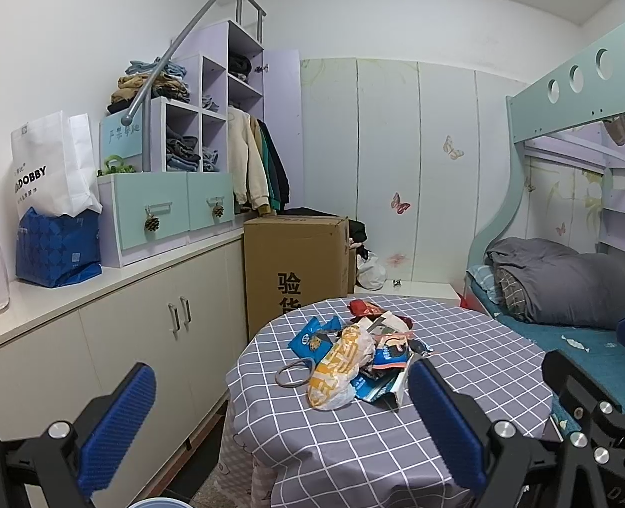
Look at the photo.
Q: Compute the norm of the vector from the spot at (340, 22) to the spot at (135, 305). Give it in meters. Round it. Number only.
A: 2.1
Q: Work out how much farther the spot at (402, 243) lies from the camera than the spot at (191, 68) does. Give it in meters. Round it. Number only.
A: 0.8
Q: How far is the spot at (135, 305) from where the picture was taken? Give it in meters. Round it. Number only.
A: 0.8
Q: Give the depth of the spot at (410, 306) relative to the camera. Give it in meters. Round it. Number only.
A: 0.7
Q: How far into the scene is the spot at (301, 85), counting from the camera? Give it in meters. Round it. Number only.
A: 1.9
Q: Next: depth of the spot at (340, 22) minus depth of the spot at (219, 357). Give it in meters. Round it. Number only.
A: 0.5
